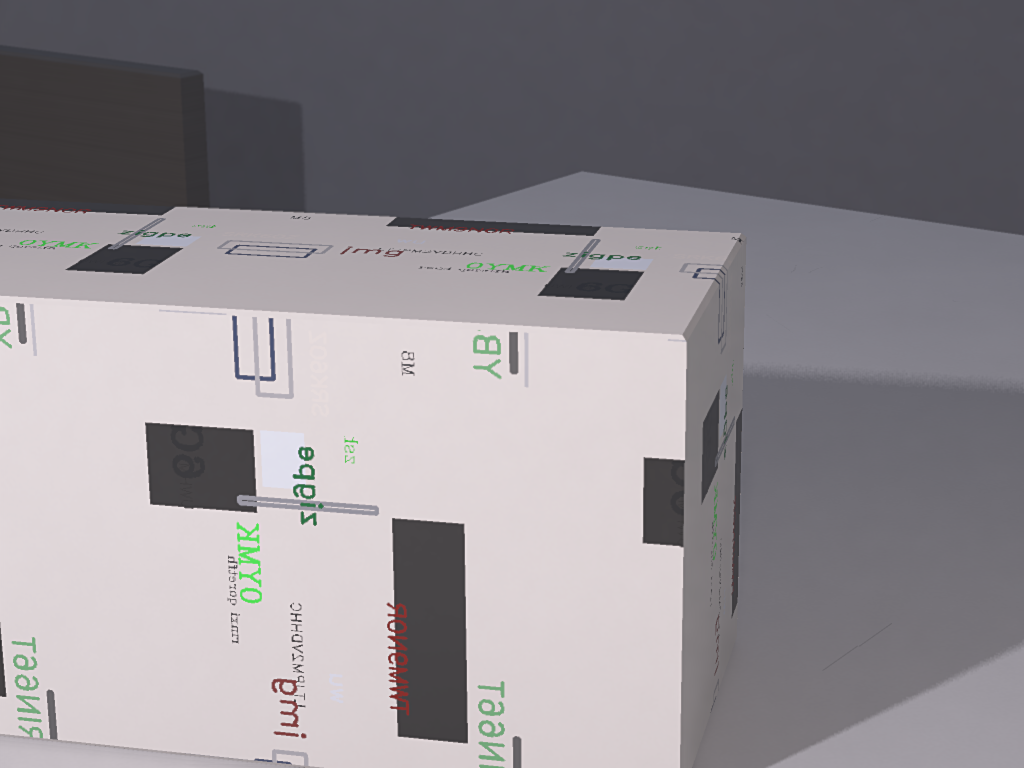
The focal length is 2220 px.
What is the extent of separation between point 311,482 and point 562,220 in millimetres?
388

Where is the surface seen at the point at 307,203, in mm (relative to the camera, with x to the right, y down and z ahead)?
(-293, -258, 3185)

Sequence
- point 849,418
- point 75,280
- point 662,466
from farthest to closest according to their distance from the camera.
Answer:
point 849,418 → point 75,280 → point 662,466

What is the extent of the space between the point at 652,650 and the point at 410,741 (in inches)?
1.70

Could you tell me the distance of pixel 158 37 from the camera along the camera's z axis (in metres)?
3.14

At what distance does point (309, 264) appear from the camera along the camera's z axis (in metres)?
0.36

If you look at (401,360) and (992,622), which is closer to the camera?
(401,360)

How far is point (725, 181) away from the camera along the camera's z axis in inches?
121.98

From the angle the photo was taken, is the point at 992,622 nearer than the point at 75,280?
No

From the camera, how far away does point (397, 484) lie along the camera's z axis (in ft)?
1.11

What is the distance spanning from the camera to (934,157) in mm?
3051

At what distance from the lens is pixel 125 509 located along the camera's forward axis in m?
0.35

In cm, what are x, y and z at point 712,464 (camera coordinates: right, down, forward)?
(3.2, 1.3, 35.8)

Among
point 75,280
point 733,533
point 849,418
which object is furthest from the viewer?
point 849,418

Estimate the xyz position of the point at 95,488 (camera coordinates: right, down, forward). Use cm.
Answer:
(-6.6, 1.7, 35.2)

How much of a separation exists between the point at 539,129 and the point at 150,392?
2.79 metres

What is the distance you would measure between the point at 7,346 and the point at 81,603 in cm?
4.4

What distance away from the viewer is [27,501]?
35.6cm

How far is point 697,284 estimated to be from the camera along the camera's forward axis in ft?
1.15

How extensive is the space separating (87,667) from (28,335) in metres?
0.06

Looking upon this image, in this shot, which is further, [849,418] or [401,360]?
[849,418]

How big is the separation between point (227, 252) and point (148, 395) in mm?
37

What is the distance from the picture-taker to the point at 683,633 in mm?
337
